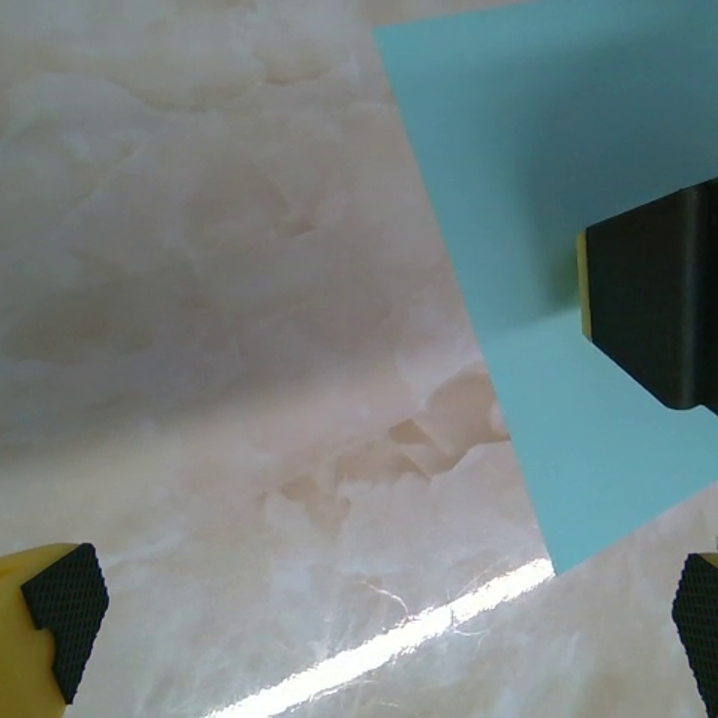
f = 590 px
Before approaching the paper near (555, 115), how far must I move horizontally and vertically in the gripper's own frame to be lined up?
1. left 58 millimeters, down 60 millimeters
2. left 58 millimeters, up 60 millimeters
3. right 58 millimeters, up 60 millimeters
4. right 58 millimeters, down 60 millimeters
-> 3
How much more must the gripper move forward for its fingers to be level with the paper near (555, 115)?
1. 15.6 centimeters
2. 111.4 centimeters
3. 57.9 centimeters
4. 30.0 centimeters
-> 1
